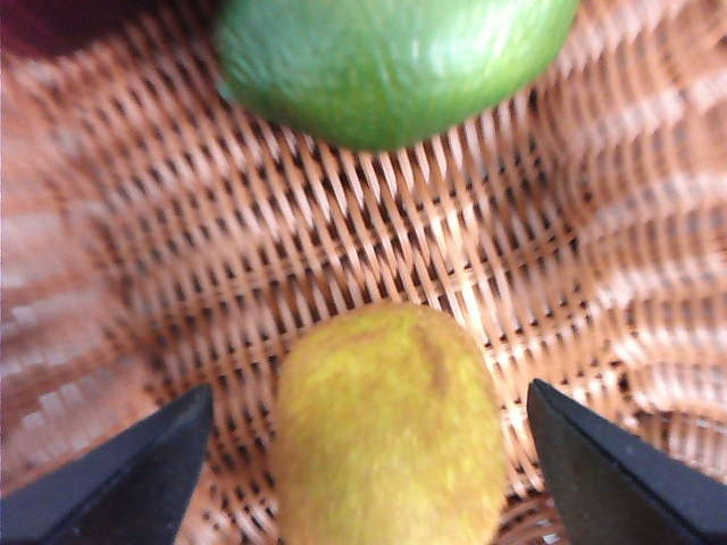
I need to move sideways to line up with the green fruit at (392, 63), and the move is three millimetres to the right.
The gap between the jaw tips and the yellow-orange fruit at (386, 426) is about seventeen millimetres.
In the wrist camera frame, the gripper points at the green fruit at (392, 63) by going up.
